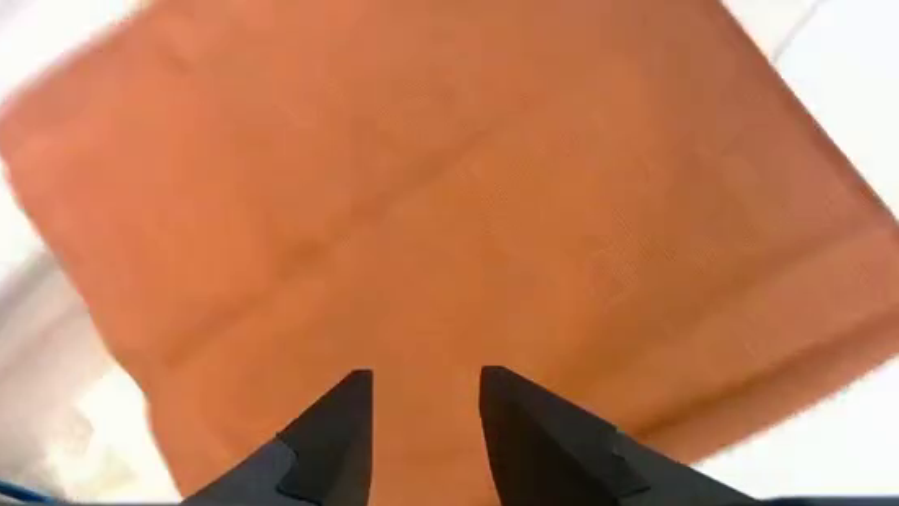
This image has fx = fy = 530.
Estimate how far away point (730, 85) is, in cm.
18.0
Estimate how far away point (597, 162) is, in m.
0.185
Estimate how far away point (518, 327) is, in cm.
18.7
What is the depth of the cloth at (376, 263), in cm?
18.9
